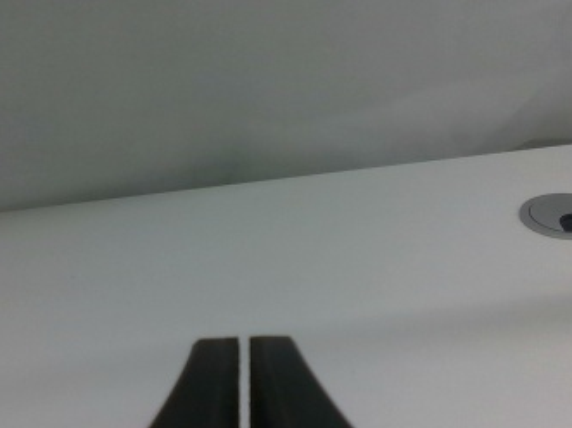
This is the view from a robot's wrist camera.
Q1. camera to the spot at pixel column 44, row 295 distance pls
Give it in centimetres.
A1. Close to 47.8 cm.

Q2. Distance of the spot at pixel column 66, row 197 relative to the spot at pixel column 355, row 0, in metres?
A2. My estimate is 0.264 m.

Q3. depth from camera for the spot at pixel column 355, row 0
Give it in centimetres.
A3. Somewhere near 56.4 cm.

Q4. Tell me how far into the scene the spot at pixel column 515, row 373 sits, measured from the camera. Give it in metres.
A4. That's 0.392 m.

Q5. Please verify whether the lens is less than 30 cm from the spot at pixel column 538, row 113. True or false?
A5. false

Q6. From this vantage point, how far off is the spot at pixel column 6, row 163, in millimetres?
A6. It's roughly 575 mm from the lens.

